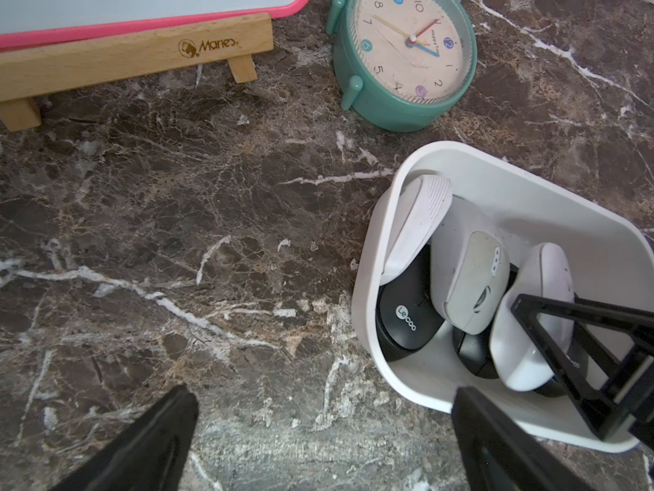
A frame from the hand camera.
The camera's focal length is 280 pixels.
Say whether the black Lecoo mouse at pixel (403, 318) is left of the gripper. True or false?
false
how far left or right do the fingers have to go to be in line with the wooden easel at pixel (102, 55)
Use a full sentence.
With respect to the gripper tips, the lateral displacement of the wooden easel at pixel (102, 55) is 4.9 in to the left.
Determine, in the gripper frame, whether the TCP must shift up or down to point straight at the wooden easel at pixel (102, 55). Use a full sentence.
In the gripper frame, the vertical direction toward the wooden easel at pixel (102, 55) is up.
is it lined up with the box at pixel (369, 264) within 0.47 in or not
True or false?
false
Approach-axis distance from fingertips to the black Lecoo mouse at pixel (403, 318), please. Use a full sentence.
Counting only the direction the gripper points, the black Lecoo mouse at pixel (403, 318) is ahead of the jaw tips by 3.7 in.
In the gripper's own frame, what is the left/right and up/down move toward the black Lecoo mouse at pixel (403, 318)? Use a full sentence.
The alignment correction needed for the black Lecoo mouse at pixel (403, 318) in the gripper's own frame is 2.3 in to the right and 1.9 in down.
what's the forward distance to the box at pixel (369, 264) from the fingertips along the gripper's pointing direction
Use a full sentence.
Looking down the gripper's axis, the fingertips are behind the box at pixel (369, 264) by 3.7 in.
